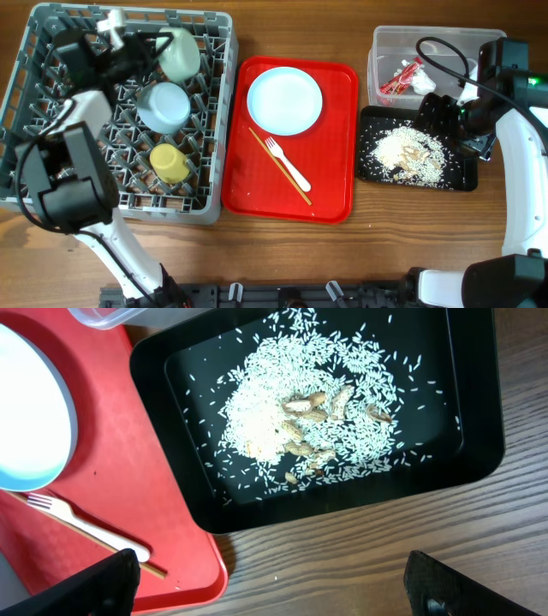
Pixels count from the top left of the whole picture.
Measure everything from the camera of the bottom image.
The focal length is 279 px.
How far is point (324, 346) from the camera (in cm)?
23.7
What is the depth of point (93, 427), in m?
0.298
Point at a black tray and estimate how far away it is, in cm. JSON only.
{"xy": [466, 402], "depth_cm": 23.0}
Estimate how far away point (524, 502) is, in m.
0.256
